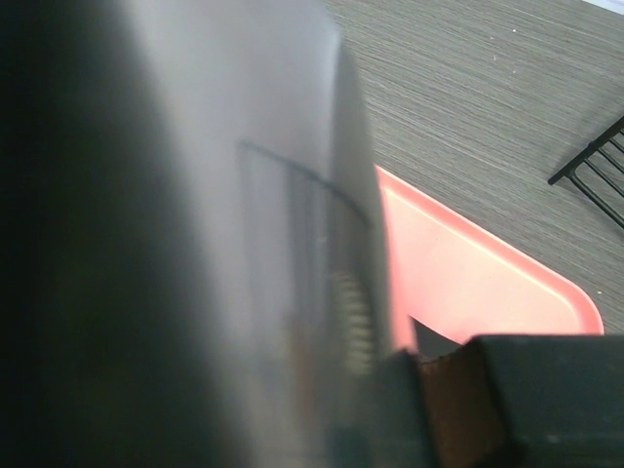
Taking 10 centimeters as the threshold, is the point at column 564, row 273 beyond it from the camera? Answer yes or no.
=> yes
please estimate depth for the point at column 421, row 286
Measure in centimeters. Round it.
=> Depth: 27 centimeters.
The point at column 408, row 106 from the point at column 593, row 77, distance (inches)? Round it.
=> I'd say 7 inches.
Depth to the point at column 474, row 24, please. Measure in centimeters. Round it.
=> That's 36 centimeters.
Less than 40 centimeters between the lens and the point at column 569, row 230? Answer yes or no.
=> yes
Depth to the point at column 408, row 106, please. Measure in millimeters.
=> That's 328 millimeters.
